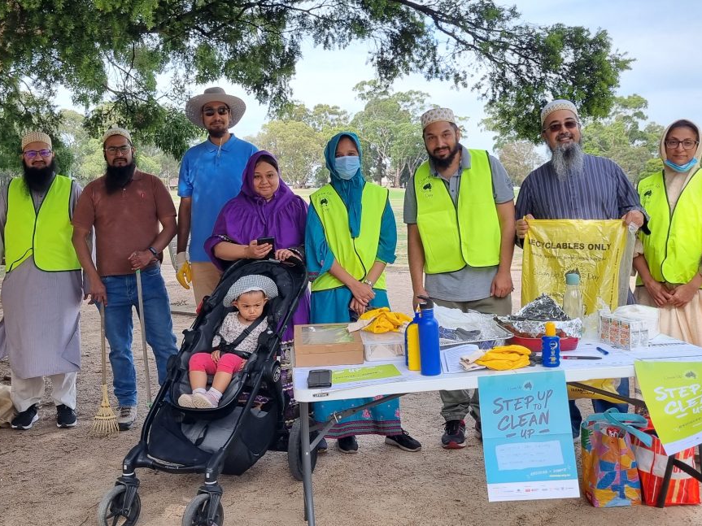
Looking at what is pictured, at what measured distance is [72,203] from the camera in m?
5.01

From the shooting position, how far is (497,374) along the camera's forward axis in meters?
2.97

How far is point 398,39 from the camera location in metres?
7.71

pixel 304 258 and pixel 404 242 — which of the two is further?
pixel 404 242

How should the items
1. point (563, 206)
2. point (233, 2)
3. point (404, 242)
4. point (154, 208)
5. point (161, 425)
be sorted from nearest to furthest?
point (161, 425) → point (563, 206) → point (154, 208) → point (233, 2) → point (404, 242)

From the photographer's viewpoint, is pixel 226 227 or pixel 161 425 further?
pixel 226 227

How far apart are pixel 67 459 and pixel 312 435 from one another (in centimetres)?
161

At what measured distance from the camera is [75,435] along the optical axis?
4765 mm

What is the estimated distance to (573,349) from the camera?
330cm

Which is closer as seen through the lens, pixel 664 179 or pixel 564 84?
pixel 664 179

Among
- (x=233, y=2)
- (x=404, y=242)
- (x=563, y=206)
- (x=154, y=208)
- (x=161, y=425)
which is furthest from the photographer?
(x=404, y=242)

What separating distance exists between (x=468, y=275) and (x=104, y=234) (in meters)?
2.43

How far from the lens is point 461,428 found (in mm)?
4411

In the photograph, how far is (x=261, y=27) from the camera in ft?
25.3

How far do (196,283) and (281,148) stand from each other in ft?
164

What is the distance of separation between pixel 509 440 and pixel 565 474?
0.24m

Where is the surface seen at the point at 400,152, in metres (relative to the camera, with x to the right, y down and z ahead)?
(3.28, -7.43, 49.64)

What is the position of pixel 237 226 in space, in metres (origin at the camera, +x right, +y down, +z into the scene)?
(-0.67, -0.22, 4.28)

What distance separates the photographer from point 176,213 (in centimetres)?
520

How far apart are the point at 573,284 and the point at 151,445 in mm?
2146

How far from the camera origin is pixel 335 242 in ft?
13.7

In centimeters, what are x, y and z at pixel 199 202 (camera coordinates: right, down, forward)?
(-103, -41, 490)

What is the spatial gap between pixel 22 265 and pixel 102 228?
2.03 ft
